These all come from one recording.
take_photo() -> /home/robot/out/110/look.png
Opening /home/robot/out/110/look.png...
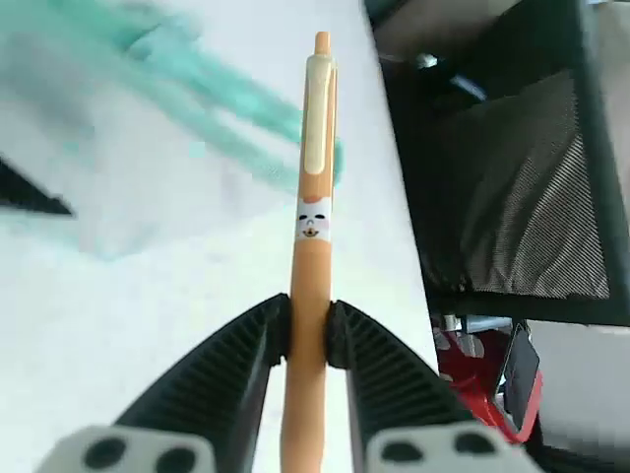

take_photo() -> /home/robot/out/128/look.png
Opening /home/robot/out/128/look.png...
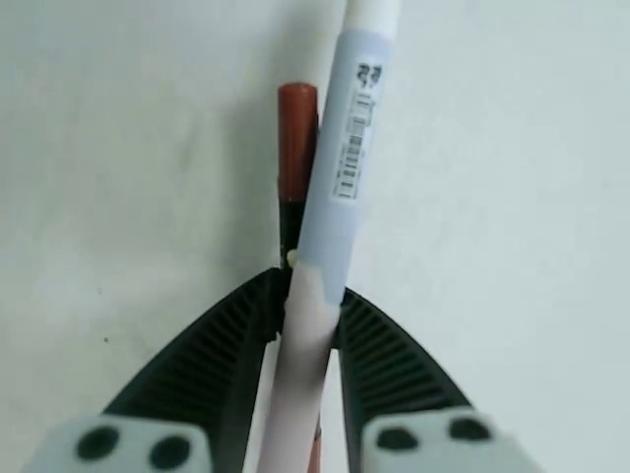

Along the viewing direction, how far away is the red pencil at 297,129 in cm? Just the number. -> 11.0
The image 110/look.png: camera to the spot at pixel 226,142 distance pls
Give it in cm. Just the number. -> 38.6
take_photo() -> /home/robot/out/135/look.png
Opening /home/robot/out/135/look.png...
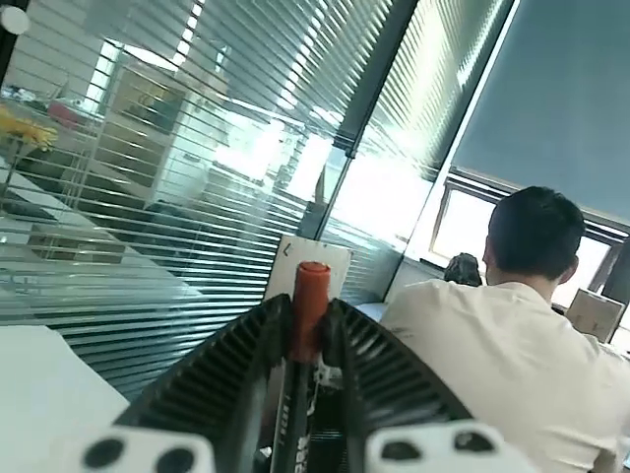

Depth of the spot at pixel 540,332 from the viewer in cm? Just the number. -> 77.8
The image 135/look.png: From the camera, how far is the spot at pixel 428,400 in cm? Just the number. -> 9.0
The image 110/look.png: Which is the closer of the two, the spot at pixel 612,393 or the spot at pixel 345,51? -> spot at pixel 345,51
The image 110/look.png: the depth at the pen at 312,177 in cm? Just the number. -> 16.3
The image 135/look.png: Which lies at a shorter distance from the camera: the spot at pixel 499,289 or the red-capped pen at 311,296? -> red-capped pen at 311,296
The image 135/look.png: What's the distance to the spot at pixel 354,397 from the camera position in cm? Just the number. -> 9.1
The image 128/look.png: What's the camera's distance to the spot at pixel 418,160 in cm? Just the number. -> 14.1
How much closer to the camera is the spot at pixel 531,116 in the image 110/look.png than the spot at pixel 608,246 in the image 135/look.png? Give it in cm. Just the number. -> 118.8
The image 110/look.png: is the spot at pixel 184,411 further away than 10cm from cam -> no
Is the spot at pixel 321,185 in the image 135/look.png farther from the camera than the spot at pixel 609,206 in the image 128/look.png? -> yes
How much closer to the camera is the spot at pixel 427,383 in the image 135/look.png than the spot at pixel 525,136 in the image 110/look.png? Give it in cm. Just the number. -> 52.4
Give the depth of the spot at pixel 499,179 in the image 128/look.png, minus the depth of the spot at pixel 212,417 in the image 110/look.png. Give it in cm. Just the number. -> 6.3
